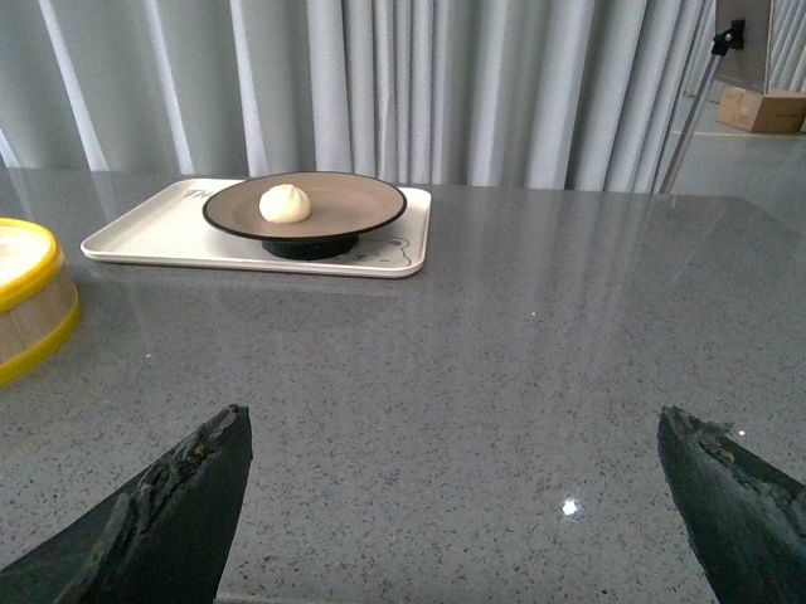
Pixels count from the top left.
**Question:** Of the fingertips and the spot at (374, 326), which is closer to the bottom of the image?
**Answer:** The fingertips

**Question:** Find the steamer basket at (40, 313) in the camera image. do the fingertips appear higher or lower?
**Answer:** Lower

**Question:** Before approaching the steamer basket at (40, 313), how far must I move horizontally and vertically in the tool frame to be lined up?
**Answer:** Left 28.5 cm; down 12.4 cm

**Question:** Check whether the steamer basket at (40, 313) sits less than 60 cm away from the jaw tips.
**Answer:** Yes

